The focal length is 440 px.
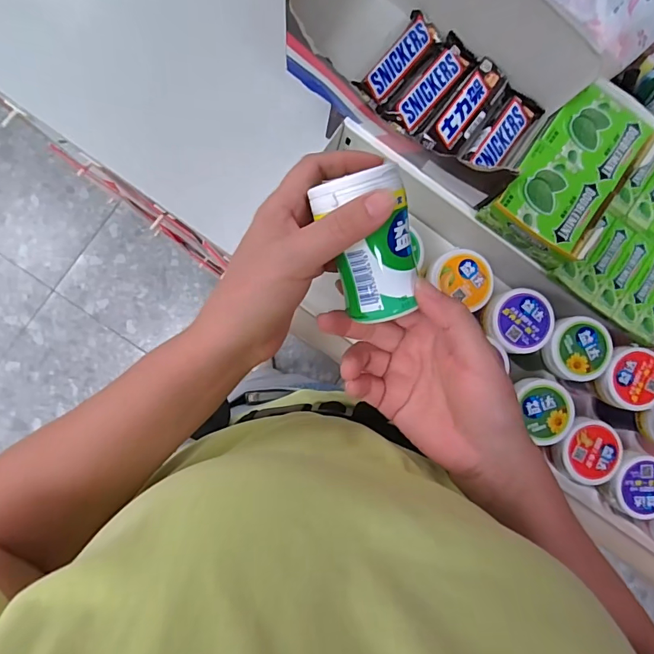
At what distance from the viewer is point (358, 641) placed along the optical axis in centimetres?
15.0

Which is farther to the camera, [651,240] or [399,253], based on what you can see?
[651,240]

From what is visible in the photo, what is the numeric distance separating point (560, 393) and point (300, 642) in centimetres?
30.5

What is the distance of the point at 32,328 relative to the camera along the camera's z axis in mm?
1195

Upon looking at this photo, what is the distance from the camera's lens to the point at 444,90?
36.1 centimetres

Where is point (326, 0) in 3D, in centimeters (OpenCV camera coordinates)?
(0.0, -27.7, 36.8)

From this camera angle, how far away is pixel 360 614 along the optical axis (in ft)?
0.517

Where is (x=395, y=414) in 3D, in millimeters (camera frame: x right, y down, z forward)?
(46, 59, 292)

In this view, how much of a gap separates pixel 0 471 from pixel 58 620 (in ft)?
0.502

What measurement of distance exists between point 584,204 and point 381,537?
0.994ft

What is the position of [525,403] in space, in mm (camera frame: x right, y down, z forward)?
(165, 64, 363)

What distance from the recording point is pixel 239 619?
138mm

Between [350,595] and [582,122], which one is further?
[582,122]

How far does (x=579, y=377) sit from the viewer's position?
36.7 cm

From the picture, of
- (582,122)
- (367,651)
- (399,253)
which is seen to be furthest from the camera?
(582,122)

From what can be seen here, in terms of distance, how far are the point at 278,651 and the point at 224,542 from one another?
3.9cm

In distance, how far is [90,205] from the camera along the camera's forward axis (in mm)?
1230

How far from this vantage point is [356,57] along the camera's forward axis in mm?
373

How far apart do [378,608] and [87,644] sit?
95 millimetres

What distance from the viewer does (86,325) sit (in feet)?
4.030

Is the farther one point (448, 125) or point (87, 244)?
point (87, 244)

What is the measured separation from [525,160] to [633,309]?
16.4 centimetres

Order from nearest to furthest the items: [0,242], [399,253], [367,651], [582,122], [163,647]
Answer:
[163,647] < [367,651] < [399,253] < [582,122] < [0,242]
